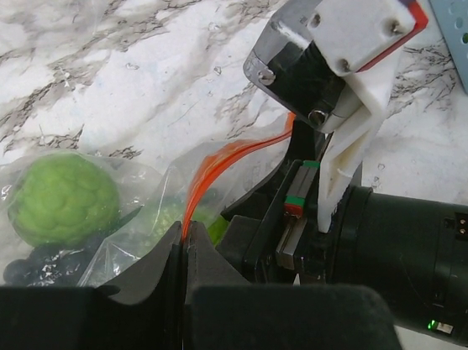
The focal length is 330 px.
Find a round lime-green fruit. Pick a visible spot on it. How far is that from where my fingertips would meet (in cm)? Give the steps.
Where the fingertips would meet: at (187, 228), depth ~ 14.9 cm
Round lime-green fruit: at (64, 199), depth ~ 22.3 cm
Forward = object depth - fingertip depth = 22.3 - 14.9 = 7.4 cm
Right of the fingertips ~ -8.7 cm
Down from the fingertips ~ -1.0 cm
Distance = sqrt(forward**2 + right**2 + down**2) = sqrt(7.4**2 + (-8.7)**2 + (-1.0)**2) = 11.5 cm
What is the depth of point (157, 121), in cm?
29.1
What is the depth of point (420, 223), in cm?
13.3
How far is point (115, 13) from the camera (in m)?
0.313
